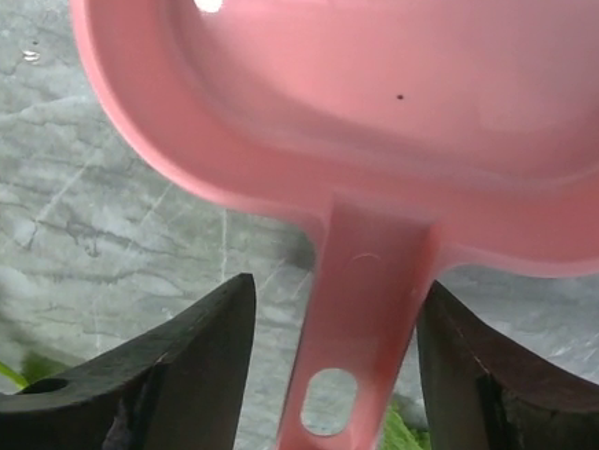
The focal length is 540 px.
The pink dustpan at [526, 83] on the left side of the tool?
no
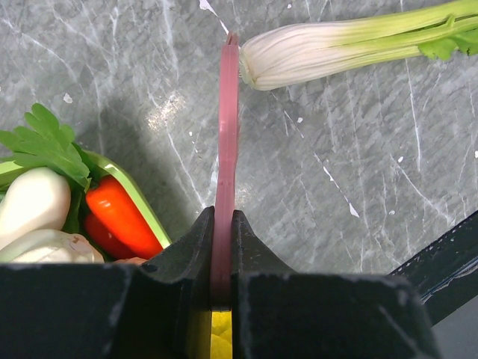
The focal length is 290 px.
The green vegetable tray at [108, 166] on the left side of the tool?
yes
